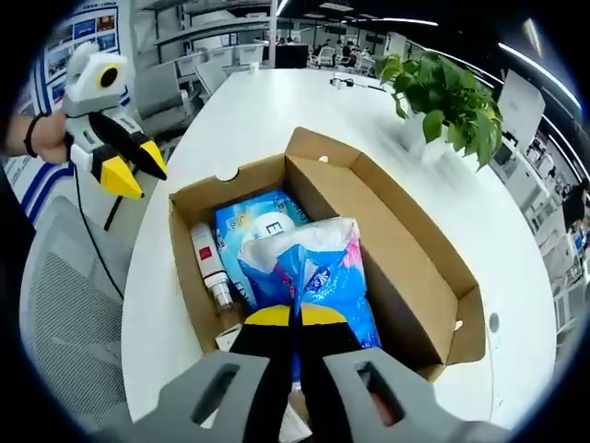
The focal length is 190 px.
**What is the distance between the camera and the blue wipes pack located at (251, 229) (cm)? No need to be exact.**
Around 23 centimeters.

**When you look at this photo, can you tell me which of the two, the soft blue-and-white plastic pack located at (313, 268) or the small white-and-red bottle located at (207, 269), is positioned farther away from the camera that took it?**
It's the small white-and-red bottle.

**Please tell me the depth of the brown cardboard shoe box located at (387, 241) as seen from the camera. Report lengths in cm. No need to be exact.**
Estimated at 19 centimeters.

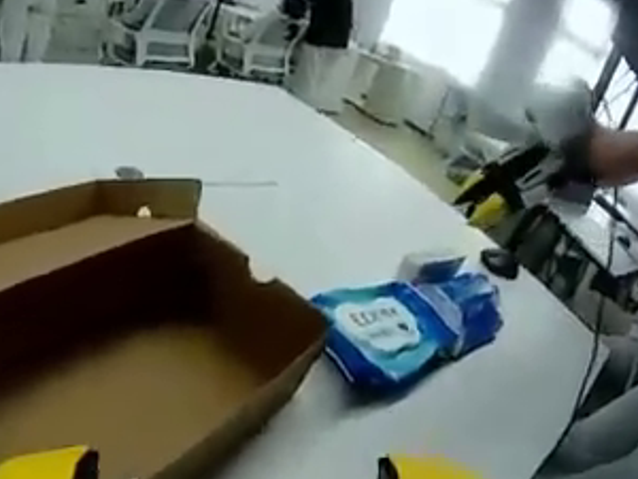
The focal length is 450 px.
**What is the distance between the camera and the soft blue wipes pack located at (390, 331) (cm)? No need to be exact.**
Around 45 centimeters.

**When you look at this photo, can you tell me which of the two, the shoe box located at (81, 348) or the surface at (590, 273), is positioned farther away from the camera that took it?**
It's the surface at (590, 273).

**Please tell me the depth of the surface at (349, 239) as seen from the camera. Report lengths in cm. No need to be exact.**
Estimated at 66 centimeters.

